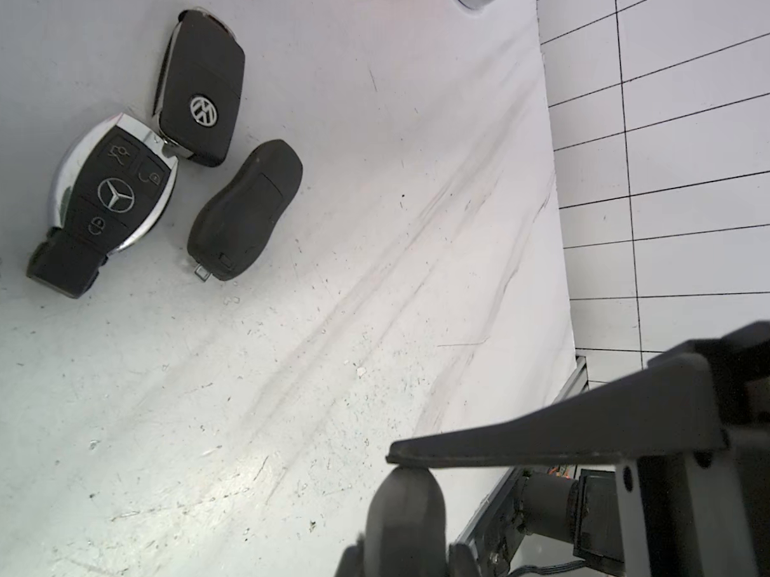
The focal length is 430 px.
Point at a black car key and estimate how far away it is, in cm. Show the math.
Location: (232, 228)
Endpoints: (221, 190), (270, 234)
Size in pixels = sqrt((270 - 221)**2 + (234 - 190)**2) = 66 px
Real size ~ 3.8 cm
Distance from the camera = focal length * real size / size in pixels = 430 * 3.8 / 66 = 24.8 cm
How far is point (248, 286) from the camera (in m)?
0.258
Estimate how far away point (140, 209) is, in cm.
20.0
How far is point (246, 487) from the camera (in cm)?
25.3
